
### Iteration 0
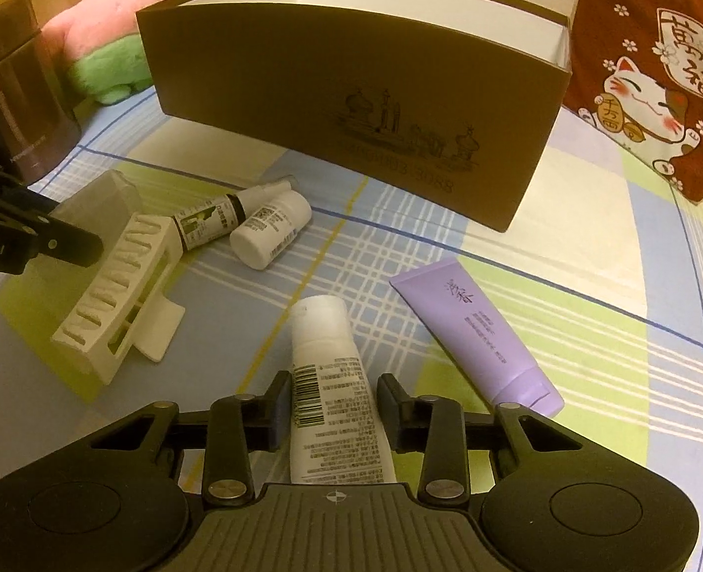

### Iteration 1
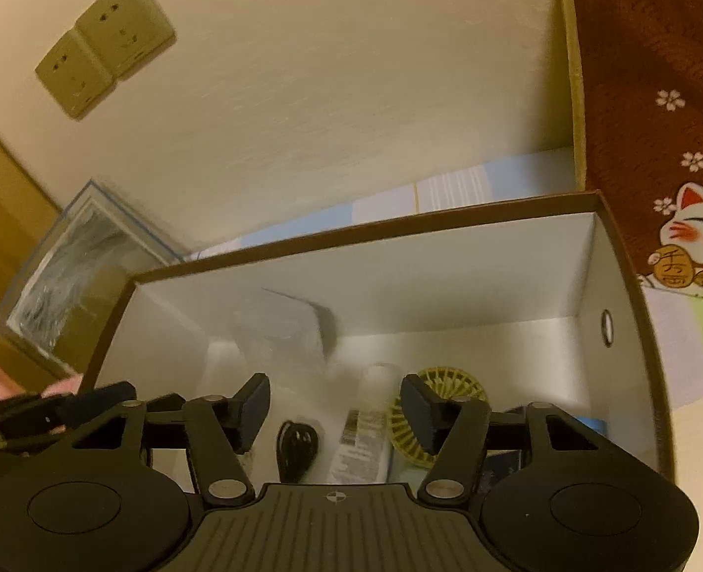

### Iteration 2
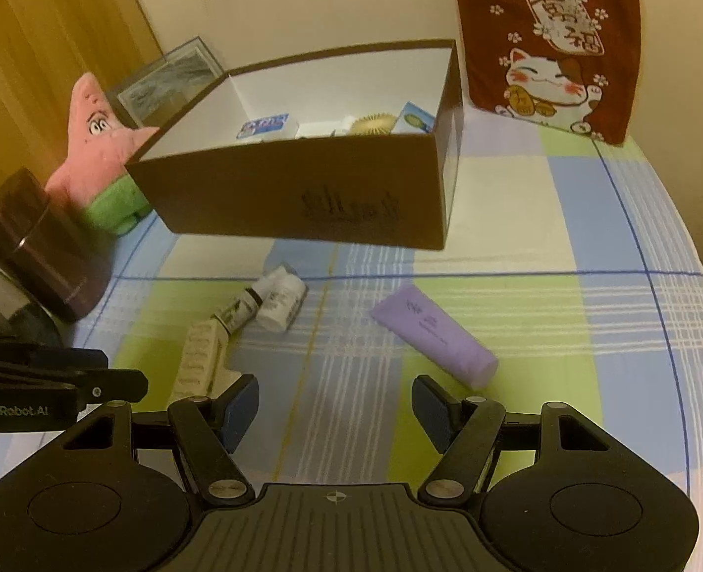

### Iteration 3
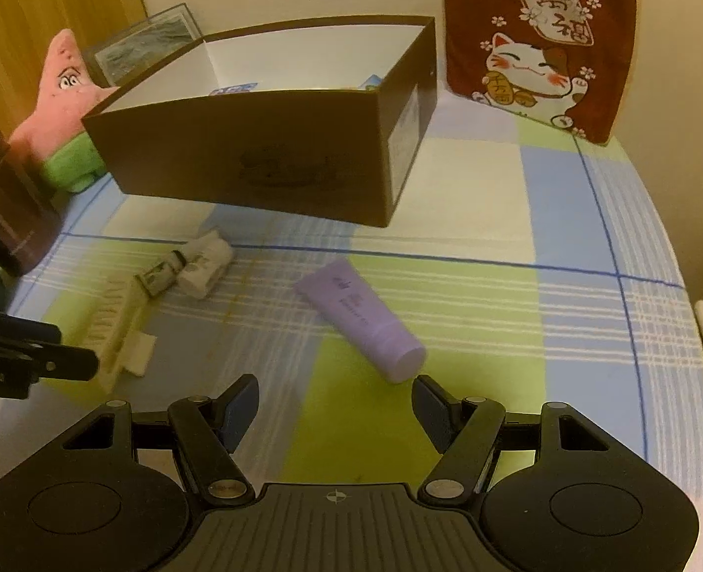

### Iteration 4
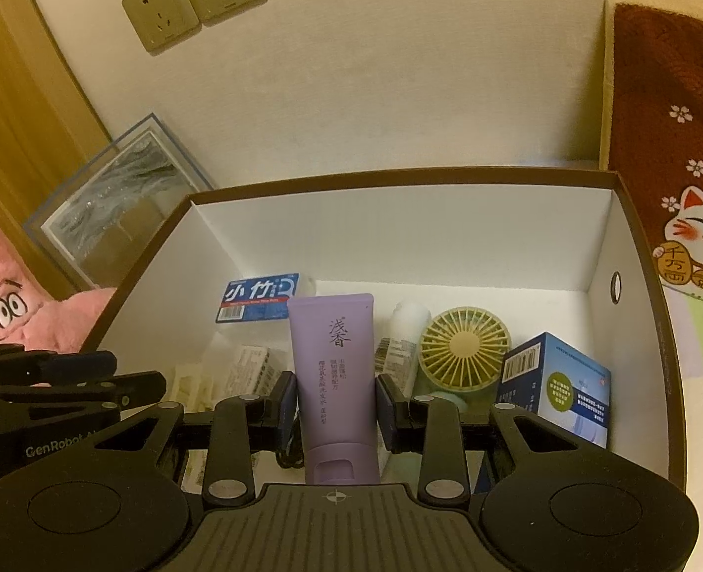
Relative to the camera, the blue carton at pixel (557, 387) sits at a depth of 16.7 cm.
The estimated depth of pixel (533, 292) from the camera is 27.5 cm.
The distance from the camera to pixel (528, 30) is 27.2 cm.
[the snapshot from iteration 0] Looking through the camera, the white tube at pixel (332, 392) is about 12.5 cm away.
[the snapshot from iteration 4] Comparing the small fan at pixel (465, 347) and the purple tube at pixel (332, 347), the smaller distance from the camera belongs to the purple tube.
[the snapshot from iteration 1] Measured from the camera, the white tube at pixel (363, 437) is 22.5 cm away.
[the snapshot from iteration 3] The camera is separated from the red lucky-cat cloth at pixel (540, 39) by 30.4 cm.
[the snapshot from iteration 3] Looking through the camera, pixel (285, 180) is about 28.9 cm away.
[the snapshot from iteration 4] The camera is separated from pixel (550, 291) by 27.0 cm.
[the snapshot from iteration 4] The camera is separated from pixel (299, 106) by 38.6 cm.
